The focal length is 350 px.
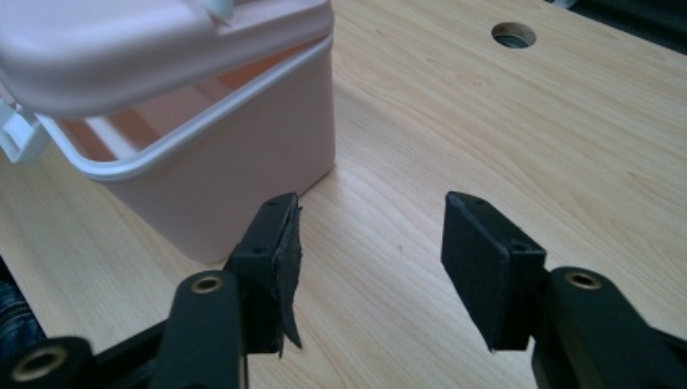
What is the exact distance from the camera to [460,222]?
0.294ft

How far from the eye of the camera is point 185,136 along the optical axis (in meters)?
0.17

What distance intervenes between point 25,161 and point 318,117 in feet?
0.57

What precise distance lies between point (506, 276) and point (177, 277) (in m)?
0.26

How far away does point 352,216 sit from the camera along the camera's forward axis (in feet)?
0.94

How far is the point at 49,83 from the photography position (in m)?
0.12

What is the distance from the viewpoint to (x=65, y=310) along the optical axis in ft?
0.83

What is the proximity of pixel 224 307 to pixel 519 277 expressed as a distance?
5.6cm

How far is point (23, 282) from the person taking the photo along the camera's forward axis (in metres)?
0.27

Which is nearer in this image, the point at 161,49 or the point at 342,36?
the point at 161,49

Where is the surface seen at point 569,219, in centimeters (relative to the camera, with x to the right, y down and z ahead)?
(18.2, 2.0, 28.1)

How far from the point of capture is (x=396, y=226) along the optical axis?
282 millimetres

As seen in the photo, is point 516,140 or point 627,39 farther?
point 627,39

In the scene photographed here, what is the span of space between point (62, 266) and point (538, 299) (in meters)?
0.33

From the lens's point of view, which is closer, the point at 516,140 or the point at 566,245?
the point at 566,245

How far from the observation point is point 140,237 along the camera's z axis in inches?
11.15

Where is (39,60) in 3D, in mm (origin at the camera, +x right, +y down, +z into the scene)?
(-104, -46, 120)
